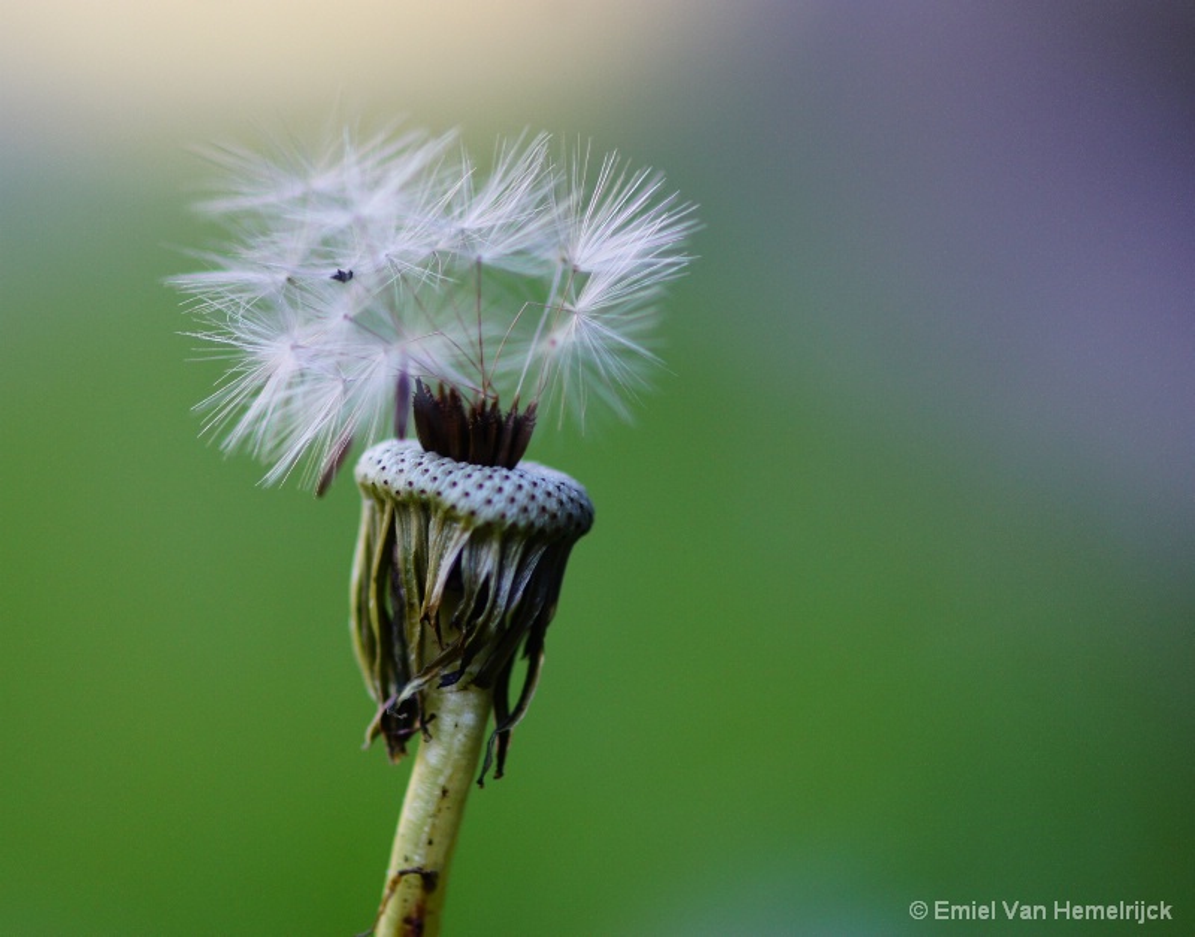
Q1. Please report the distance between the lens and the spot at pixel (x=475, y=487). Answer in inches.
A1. 3.2 inches

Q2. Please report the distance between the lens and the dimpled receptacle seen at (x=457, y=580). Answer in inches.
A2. 3.2 inches

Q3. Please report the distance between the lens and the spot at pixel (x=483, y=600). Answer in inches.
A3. 3.3 inches

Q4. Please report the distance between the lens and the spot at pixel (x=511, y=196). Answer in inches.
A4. 3.8 inches

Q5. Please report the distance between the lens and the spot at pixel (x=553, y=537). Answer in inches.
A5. 3.2 inches

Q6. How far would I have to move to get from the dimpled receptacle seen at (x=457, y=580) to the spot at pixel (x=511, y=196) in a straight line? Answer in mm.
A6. 28 millimetres

